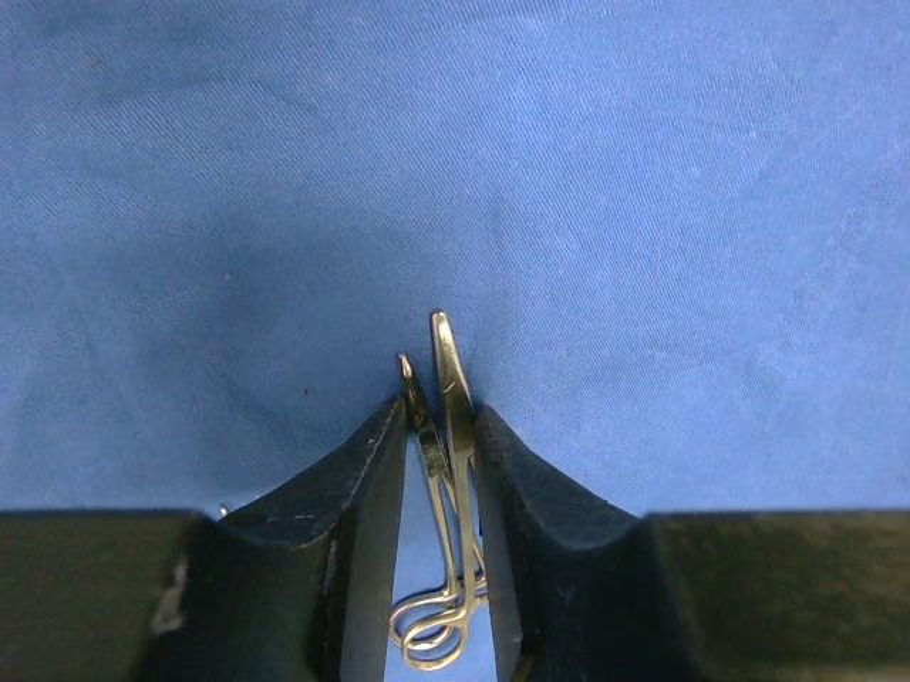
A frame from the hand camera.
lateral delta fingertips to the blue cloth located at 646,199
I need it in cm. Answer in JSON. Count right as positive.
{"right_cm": 4.8}

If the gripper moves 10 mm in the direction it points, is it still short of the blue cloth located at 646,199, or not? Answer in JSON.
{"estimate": true}

